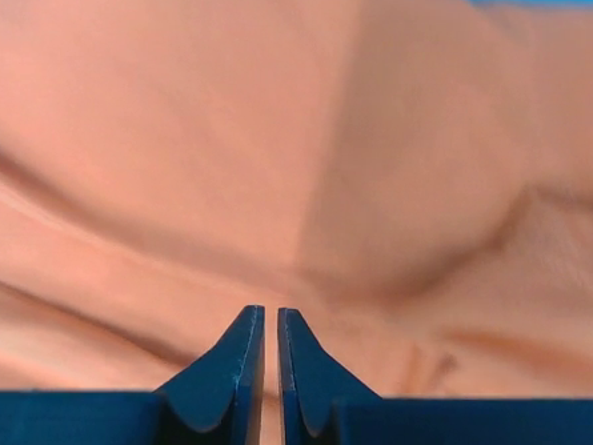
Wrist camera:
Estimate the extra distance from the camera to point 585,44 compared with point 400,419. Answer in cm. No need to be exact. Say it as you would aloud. Thirteen centimetres
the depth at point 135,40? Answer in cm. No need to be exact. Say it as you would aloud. Nineteen centimetres
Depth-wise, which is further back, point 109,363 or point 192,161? Point 109,363
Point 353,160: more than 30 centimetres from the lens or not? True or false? False
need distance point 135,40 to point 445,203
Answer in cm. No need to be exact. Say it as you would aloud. Thirteen centimetres
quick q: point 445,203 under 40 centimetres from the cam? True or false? True
